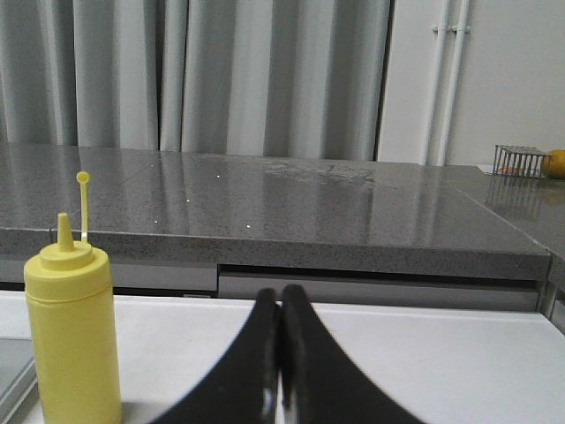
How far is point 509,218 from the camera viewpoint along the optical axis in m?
0.74

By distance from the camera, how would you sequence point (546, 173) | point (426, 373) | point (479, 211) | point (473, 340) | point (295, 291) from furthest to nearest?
point (546, 173) > point (479, 211) > point (473, 340) > point (426, 373) > point (295, 291)

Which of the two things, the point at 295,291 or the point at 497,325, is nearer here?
the point at 295,291

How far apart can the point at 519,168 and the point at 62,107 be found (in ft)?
3.88

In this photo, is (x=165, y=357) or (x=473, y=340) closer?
(x=165, y=357)

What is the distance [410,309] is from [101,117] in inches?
37.47

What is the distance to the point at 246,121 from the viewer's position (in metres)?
1.19

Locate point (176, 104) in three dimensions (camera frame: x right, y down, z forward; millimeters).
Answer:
(-274, -257, 1152)

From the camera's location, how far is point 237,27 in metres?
1.14

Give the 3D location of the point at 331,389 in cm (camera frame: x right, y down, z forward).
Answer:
(0.8, 2.9, 6.9)

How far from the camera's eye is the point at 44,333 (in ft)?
1.08

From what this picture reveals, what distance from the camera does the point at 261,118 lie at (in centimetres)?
116.8

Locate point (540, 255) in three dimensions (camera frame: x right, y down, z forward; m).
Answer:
(0.350, 0.072, 0.588)

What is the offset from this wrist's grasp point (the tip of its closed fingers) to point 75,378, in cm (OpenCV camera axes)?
(-16.4, 10.7, 22.9)

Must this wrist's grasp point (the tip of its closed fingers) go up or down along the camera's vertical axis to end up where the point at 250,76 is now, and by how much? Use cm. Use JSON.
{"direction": "up", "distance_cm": 36.5}

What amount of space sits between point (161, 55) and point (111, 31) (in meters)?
0.13

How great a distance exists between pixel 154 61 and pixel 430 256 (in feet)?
2.87

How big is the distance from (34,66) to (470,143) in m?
1.18

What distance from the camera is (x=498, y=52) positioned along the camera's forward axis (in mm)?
1104

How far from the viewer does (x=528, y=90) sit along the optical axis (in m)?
1.13

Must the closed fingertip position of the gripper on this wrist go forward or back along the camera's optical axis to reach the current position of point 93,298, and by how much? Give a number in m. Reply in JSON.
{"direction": "forward", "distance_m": 0.222}

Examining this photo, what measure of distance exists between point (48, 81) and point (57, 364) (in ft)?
3.40

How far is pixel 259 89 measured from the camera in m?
1.15

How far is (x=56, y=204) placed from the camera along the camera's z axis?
706 millimetres

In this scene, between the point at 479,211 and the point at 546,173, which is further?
the point at 546,173

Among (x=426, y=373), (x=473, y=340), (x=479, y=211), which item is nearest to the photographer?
(x=426, y=373)

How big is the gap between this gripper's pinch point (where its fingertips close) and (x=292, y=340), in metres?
0.03
